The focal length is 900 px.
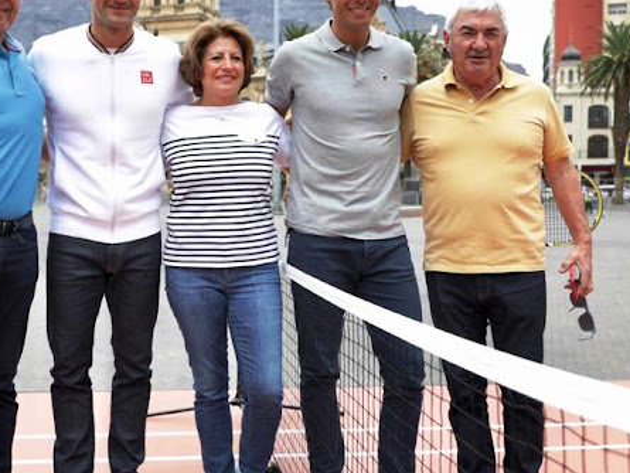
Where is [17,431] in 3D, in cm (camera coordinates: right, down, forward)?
(-186, 122, 555)

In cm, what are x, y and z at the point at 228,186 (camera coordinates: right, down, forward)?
(-35, -20, 366)

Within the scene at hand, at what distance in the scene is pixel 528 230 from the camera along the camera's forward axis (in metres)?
3.71

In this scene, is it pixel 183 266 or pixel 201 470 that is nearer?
pixel 183 266

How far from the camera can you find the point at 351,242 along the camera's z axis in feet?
12.3

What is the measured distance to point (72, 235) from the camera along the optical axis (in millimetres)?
3616

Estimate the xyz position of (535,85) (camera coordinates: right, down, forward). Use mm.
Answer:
(906, -620, 3775)

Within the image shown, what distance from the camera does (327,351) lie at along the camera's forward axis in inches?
151

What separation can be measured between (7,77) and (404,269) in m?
1.80

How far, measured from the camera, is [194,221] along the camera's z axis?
3.69m

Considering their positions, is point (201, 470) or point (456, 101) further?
point (201, 470)

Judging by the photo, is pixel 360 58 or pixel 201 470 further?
pixel 201 470

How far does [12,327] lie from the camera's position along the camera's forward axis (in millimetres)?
3573

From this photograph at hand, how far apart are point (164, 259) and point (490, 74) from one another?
1.54 m

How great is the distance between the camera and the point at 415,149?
3.83 m

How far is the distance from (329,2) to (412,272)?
3.93 ft

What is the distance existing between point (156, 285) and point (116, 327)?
0.25m

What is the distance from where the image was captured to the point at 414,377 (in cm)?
381

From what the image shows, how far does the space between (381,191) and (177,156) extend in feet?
2.81

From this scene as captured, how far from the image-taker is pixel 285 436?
5.39 m

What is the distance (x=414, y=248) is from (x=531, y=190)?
53.9ft
